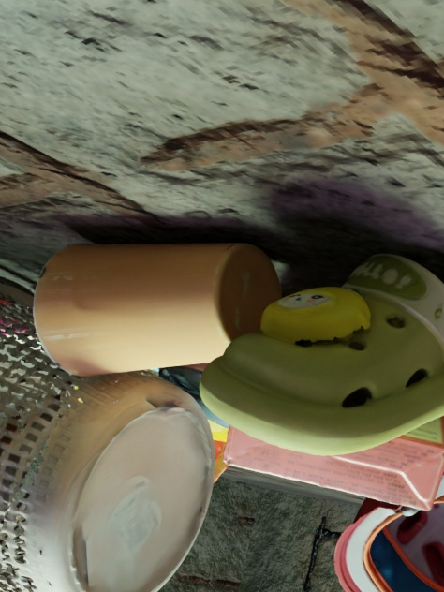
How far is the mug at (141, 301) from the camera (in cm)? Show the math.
Edges: (34, 298), (281, 295)
Actual size ≈ 13.5 cm
Size in the image = sqrt((281 - 34)^2 + (298 - 295)^2) = 247 px
Focal length ≈ 860 px
Distance from the camera = focal length * actual size / size in the image = 860 * 13.5 / 247 = 47.0 cm
